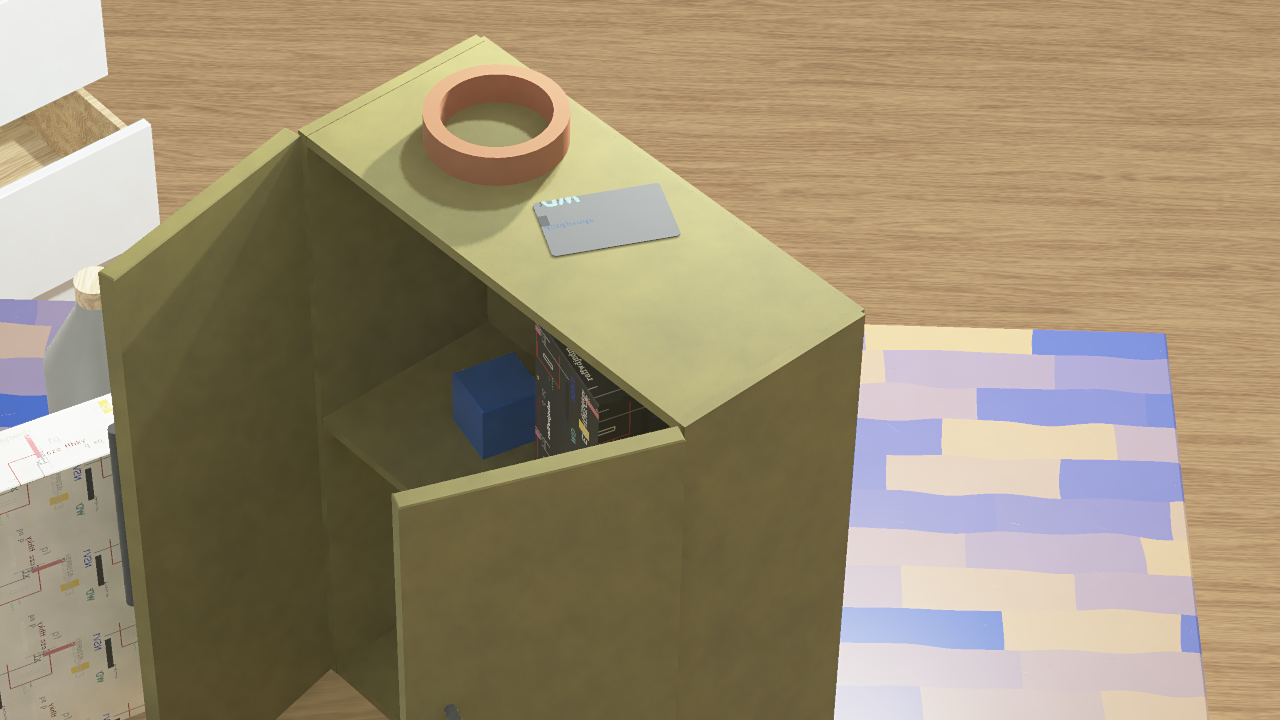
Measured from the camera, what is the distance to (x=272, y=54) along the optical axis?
4.751m

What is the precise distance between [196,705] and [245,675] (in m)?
0.054

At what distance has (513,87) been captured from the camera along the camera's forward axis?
253.1 centimetres

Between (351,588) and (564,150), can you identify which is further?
(351,588)

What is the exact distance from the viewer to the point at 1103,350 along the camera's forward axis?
10.348 ft

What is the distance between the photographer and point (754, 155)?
4.623 meters

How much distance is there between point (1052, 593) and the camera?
2.949 m

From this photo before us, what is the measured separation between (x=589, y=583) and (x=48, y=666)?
0.566 metres

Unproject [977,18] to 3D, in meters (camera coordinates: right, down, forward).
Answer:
(0.431, -0.436, 4.830)

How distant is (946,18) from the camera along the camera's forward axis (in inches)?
190.10

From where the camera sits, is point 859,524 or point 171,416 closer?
point 171,416

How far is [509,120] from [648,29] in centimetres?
229.1

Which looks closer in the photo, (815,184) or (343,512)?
(343,512)

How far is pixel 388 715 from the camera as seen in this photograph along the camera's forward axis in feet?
9.305

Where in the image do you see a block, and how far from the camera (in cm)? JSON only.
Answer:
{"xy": [495, 405], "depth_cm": 263.3}

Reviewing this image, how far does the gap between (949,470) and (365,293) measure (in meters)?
0.611

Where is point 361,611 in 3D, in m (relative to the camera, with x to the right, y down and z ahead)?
(-0.210, 0.190, 2.851)

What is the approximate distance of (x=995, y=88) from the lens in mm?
4726
